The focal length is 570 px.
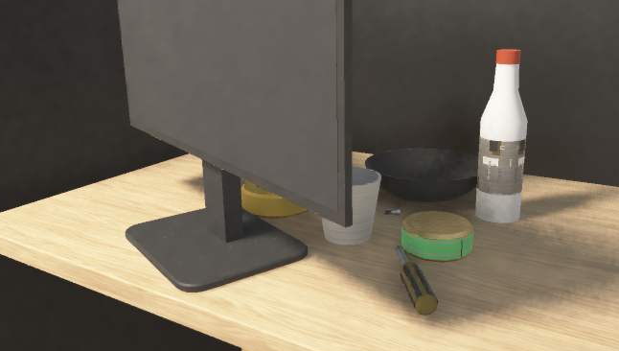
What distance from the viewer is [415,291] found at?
563 millimetres

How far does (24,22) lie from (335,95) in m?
0.684

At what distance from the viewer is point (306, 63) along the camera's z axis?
48.1 centimetres

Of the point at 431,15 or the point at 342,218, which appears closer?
the point at 342,218

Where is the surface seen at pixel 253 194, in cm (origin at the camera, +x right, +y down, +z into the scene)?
(-8.1, 2.7, 81.9)

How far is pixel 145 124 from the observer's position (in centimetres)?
85.5

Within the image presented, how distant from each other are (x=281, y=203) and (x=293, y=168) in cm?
28.6

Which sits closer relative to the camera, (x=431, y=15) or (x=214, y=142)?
(x=214, y=142)

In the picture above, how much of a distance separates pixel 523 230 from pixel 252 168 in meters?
0.388

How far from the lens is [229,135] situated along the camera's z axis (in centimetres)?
62.6

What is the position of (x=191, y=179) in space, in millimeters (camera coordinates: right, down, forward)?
(-210, 8, 1009)

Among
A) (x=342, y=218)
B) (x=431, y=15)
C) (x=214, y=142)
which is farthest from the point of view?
(x=431, y=15)

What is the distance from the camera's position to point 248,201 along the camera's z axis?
2.713 ft

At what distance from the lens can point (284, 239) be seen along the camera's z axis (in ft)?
2.361

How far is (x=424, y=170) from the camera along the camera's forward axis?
971 mm

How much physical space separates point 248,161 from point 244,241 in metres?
0.153

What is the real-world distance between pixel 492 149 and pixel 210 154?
1.222ft

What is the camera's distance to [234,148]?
2.042 feet

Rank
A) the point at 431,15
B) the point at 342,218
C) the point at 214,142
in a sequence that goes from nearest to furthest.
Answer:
the point at 342,218, the point at 214,142, the point at 431,15

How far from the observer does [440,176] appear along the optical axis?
3.132 ft

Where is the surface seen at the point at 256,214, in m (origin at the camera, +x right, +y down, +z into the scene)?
(-0.077, 0.056, 0.822)

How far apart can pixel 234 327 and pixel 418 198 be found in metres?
0.382

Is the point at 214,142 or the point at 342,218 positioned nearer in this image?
the point at 342,218
